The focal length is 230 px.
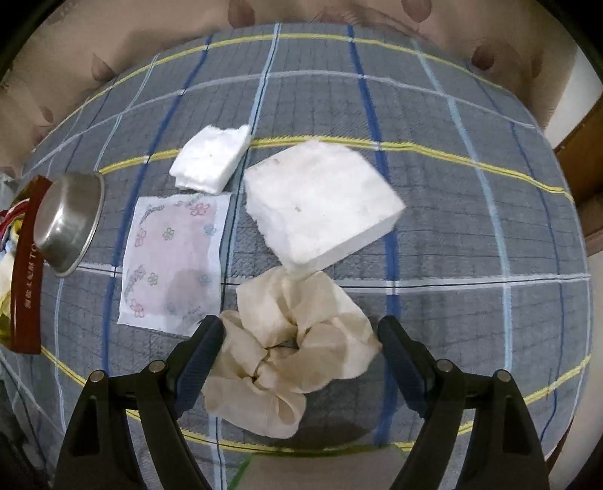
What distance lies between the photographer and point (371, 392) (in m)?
0.113

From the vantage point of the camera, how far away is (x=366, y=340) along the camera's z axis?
100mm

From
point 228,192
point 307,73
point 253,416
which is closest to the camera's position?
point 253,416

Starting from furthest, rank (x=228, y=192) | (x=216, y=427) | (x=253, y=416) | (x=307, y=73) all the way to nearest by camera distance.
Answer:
1. (x=307, y=73)
2. (x=228, y=192)
3. (x=216, y=427)
4. (x=253, y=416)

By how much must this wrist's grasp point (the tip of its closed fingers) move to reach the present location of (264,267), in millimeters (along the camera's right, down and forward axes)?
(-23, -30, 10)

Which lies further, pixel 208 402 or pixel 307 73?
pixel 307 73

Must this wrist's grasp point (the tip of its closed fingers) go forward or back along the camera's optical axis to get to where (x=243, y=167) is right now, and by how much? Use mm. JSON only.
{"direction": "forward", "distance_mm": 33}

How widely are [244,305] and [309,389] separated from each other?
5.4 cm

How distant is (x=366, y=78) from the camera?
0.188 meters

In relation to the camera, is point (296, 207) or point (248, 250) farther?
point (248, 250)

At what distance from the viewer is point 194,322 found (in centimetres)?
13.1

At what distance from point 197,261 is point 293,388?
91mm

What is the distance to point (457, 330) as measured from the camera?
4.73 inches

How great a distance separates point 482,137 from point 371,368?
0.250 m

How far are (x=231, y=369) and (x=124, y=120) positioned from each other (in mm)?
321

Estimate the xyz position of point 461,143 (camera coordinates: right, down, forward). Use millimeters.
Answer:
(155, -108, 163)

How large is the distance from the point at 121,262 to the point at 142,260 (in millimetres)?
36

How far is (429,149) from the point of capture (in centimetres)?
16.0

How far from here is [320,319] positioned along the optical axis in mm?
104

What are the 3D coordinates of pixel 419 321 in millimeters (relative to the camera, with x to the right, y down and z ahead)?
(73, 40, 124)

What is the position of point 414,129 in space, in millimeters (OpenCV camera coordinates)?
(102, -114, 167)

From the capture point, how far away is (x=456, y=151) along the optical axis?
6.29 inches

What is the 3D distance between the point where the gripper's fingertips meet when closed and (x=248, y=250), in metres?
0.054

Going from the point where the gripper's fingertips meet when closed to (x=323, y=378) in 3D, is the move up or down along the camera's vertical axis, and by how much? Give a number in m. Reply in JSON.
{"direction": "down", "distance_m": 0.019}

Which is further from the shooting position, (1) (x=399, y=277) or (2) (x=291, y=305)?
(1) (x=399, y=277)

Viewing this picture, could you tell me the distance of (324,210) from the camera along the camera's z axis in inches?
4.43

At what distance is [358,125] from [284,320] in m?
0.163
